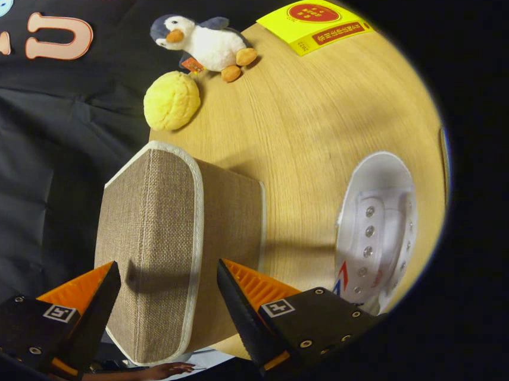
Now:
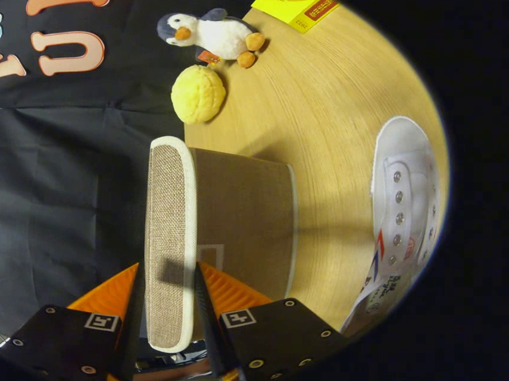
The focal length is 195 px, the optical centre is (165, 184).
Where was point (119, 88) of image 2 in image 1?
[94, 82]
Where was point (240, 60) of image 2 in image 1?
[224, 73]
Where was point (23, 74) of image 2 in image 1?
[7, 52]
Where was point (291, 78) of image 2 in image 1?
[273, 99]
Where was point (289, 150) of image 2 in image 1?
[258, 171]
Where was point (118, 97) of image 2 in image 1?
[91, 92]
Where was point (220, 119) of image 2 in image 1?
[188, 130]
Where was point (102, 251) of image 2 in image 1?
[49, 249]
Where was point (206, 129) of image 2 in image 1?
[172, 138]
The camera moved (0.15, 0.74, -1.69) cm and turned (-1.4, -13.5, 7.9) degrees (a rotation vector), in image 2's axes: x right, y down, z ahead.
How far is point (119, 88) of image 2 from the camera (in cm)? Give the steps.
Same point in image 1: (94, 82)
Lens distortion: too large to triangulate
Estimated depth ≈ 80.6 cm
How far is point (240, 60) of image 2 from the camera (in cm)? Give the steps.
Same point in image 1: (224, 73)
Lens distortion: too large to triangulate
Estimated depth ≈ 32.2 cm
